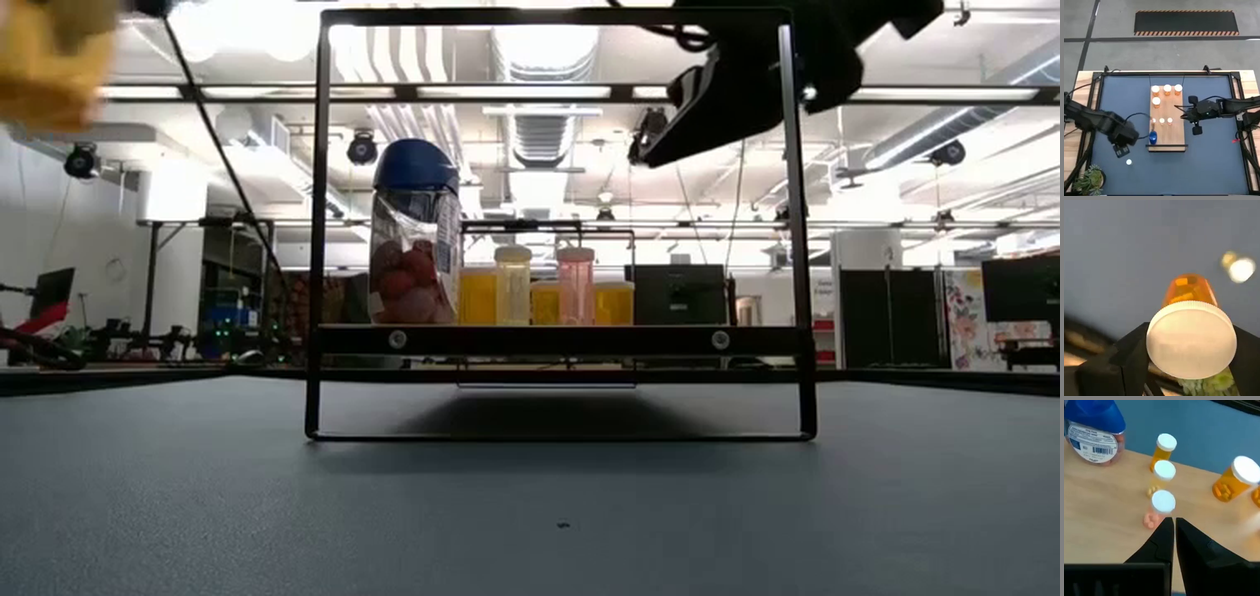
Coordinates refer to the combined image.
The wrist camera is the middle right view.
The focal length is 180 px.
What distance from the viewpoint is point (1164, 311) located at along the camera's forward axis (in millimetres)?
82

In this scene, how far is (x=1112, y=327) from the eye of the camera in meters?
0.332

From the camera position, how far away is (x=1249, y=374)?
0.074 metres

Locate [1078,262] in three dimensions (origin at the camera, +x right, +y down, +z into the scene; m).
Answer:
(-0.128, -0.055, 0.278)

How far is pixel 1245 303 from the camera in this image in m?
0.309

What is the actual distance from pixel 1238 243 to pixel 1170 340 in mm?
233

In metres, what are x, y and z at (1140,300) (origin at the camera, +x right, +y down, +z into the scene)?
(-0.038, 0.004, 0.307)

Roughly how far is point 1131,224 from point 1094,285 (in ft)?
0.376

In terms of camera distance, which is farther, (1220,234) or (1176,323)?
(1220,234)

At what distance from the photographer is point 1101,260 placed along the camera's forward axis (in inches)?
10.88

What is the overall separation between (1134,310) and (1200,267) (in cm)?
13.8

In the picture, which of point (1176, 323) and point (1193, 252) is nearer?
point (1176, 323)

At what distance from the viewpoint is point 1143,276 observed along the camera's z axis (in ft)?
0.943

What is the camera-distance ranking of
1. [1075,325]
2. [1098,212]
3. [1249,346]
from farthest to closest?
1. [1075,325]
2. [1098,212]
3. [1249,346]

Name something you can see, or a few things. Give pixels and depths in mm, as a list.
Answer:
- orange white-capped bottle (1189, 333): 82 mm

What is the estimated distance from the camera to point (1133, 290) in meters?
0.299

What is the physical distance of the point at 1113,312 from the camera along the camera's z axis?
0.318m

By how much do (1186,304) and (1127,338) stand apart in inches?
1.22
